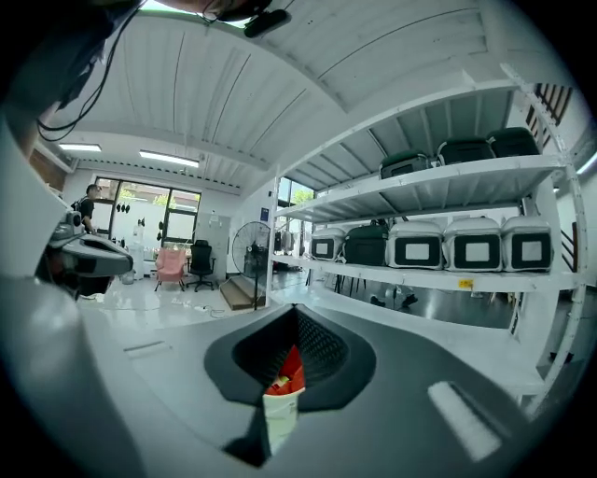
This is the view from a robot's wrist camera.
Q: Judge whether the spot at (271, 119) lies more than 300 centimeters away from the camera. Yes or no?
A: no
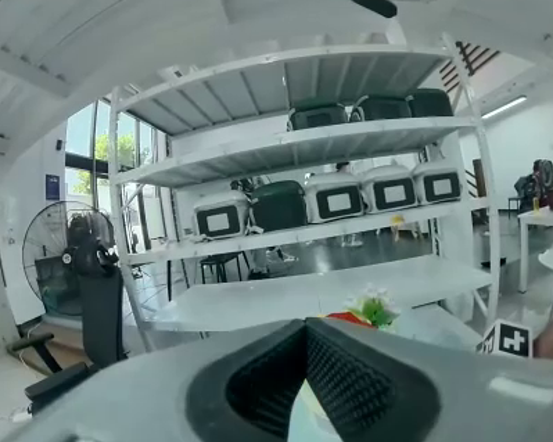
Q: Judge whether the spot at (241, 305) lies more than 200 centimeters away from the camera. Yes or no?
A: no
